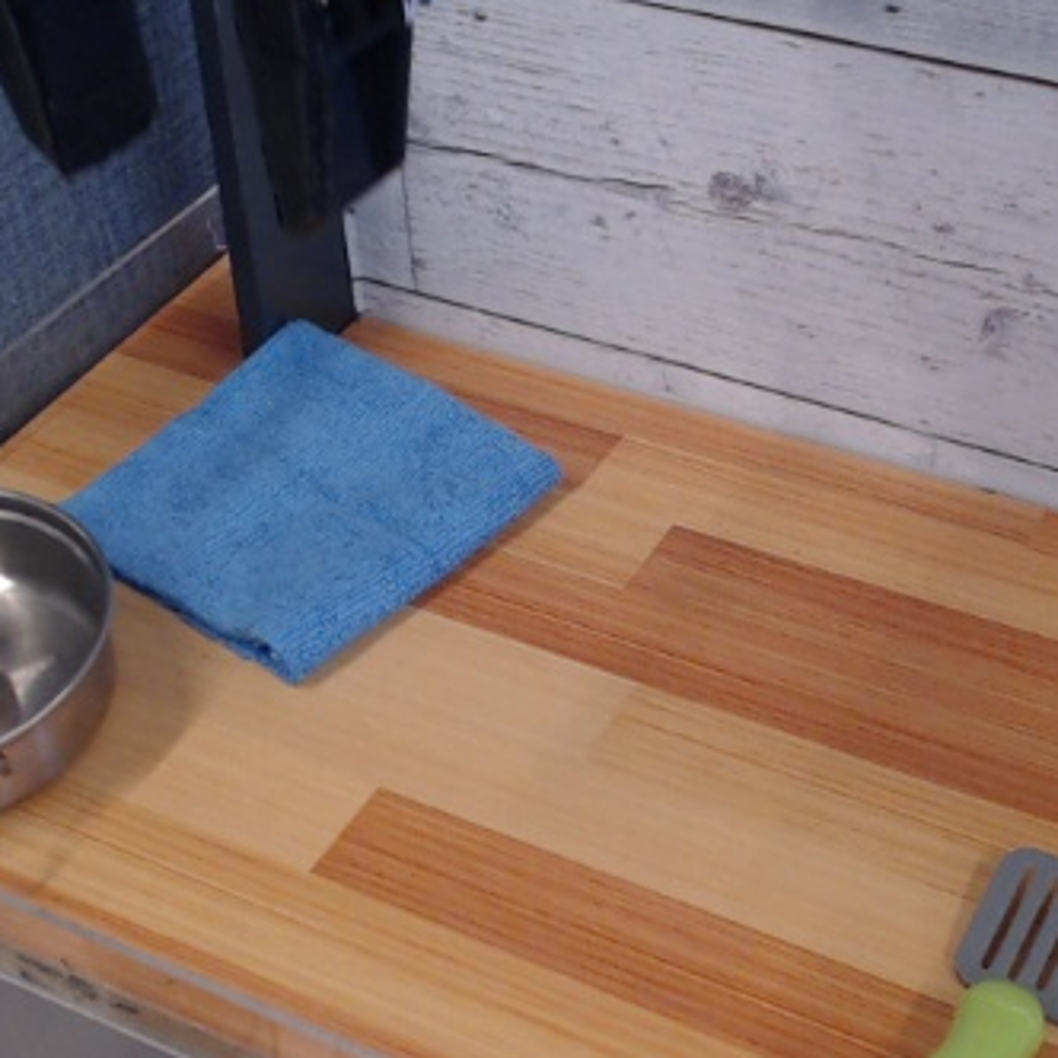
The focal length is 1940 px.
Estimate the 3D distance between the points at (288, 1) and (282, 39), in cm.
0.7
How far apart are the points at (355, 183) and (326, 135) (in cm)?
2.1
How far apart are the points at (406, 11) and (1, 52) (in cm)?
8.4
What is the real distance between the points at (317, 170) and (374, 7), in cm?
2.9
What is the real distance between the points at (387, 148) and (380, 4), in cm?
3.9
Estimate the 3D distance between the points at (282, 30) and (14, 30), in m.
0.062
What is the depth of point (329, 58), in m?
0.298
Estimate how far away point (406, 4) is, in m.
0.293
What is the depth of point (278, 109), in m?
0.305
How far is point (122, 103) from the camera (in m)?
0.352
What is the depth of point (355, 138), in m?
0.323
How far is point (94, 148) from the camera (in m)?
0.350
